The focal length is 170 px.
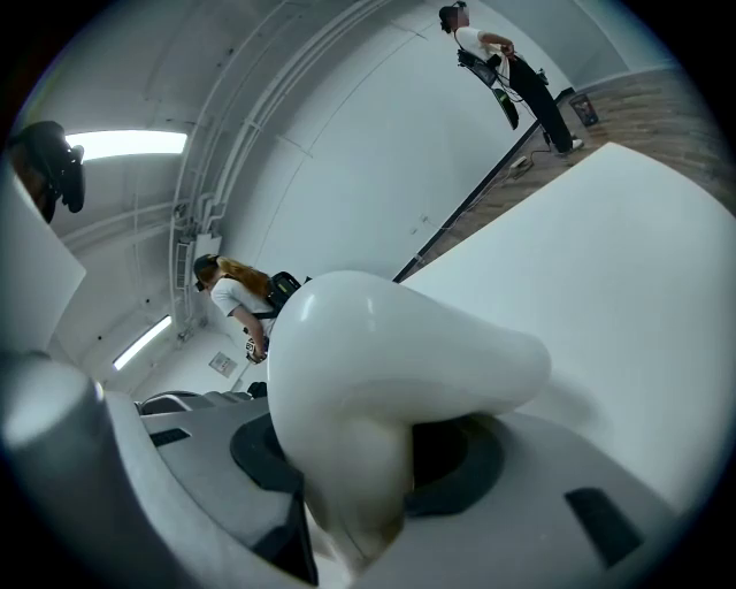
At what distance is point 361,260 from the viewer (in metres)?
2.458

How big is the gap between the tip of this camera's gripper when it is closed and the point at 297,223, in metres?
2.594

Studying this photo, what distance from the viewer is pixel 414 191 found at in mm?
1960

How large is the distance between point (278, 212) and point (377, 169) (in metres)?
1.455

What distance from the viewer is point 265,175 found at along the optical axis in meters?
1.894

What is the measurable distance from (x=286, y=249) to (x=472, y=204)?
2662mm

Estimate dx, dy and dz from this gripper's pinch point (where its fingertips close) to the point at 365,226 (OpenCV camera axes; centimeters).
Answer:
(-4.2, -103.6, 210.7)

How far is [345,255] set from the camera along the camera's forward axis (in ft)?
7.980

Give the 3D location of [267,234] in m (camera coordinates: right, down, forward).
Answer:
(-1.517, -0.985, 2.305)

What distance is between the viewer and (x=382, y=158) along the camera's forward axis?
1781mm

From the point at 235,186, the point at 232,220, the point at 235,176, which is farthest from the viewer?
the point at 232,220

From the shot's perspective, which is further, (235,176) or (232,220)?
(232,220)

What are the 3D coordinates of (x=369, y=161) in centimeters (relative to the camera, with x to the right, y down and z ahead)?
(1.1, -169.6, 180.9)

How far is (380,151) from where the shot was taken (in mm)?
1739

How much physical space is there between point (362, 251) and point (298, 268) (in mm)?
1034

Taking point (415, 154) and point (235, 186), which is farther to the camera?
point (235, 186)

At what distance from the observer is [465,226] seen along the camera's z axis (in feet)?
5.917

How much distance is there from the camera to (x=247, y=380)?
9.926ft

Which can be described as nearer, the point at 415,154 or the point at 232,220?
the point at 415,154

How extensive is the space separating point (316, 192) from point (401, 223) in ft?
3.917

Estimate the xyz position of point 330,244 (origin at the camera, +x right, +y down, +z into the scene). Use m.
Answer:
(-0.537, -0.779, 2.358)

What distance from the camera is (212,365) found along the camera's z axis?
107.33 inches

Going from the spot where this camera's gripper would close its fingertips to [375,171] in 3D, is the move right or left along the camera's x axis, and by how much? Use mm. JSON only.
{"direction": "right", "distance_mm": 89}

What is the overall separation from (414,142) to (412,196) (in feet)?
2.253

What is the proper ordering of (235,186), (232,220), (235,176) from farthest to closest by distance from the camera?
1. (232,220)
2. (235,186)
3. (235,176)

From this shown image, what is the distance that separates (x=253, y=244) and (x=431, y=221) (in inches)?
105.23
